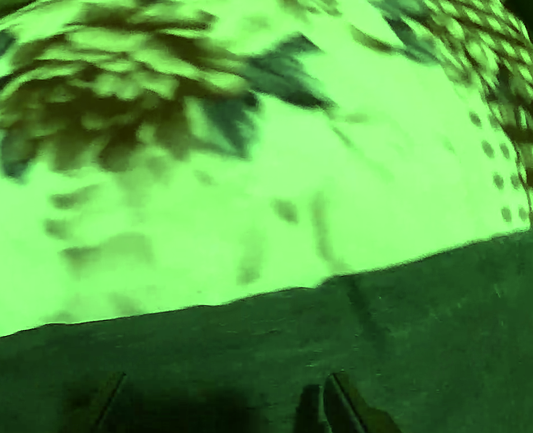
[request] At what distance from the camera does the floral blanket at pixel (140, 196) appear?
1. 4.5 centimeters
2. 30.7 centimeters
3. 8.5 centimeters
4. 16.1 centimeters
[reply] 4
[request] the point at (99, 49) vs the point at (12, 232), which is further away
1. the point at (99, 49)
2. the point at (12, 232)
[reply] 1
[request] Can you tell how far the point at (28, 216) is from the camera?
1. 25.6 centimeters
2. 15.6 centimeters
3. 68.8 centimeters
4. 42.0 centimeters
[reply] 2
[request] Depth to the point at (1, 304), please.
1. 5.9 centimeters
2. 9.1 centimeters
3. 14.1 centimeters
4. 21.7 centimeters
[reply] 3
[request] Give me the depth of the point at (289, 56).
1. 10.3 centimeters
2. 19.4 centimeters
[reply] 2
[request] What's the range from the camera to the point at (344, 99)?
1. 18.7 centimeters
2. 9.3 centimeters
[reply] 1
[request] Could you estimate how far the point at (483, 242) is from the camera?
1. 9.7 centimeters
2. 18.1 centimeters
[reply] 2
